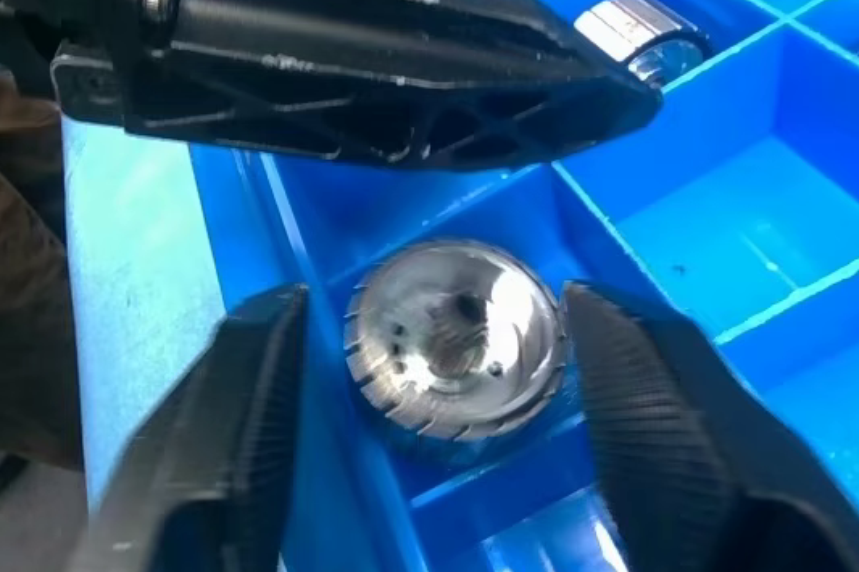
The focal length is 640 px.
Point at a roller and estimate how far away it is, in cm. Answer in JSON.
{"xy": [453, 334], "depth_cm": 11.9}
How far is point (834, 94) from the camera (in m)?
0.129
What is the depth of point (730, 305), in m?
0.135
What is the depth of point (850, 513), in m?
0.061
